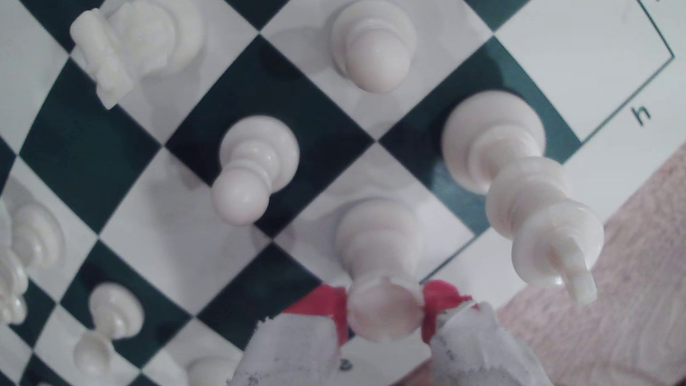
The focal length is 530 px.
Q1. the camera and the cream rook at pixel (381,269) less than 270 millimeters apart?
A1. Yes.

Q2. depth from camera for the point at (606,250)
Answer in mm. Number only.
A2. 134

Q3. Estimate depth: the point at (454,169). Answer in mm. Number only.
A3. 118

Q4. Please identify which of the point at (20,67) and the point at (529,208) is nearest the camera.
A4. point at (529,208)

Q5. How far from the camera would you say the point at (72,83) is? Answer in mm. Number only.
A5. 115

